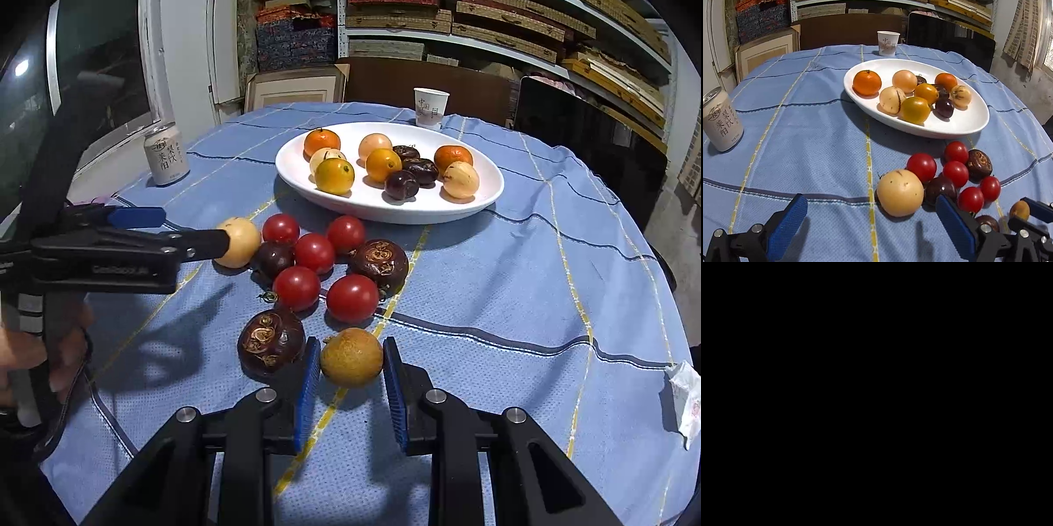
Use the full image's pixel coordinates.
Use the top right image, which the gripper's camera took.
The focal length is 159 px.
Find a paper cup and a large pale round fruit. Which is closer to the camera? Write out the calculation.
Paper cup: at (888, 43), depth ~ 41.1 cm
Large pale round fruit: at (900, 193), depth ~ 12.5 cm
Compare the depths: 12.5 < 41.1
Closer: large pale round fruit
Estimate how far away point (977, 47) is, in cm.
103.8
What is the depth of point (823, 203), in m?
0.142
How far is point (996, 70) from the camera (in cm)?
116.2
